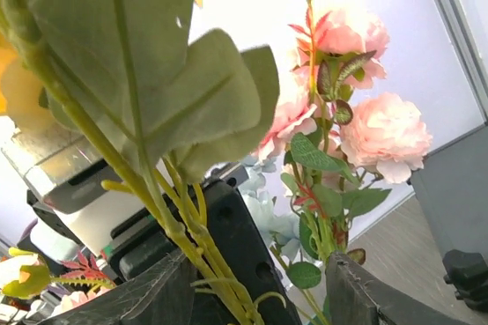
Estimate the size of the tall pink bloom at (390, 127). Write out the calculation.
True size ≈ 5.4 cm
Edges: (371, 166), (404, 101)
Size in the image = √((404 − 371)² + (166 − 101)²) = 73 px
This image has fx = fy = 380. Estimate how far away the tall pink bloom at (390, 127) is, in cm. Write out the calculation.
Depth = focal length × true size / size in the image = 380 × 5.4 / 73 = 28.1 cm
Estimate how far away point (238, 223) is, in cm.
16.7
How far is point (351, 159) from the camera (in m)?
0.276
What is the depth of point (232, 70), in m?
0.103
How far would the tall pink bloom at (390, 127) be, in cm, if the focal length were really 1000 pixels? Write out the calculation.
Depth = focal length × true size / size in the image = 1000 × 5.4 / 73 = 74.0 cm
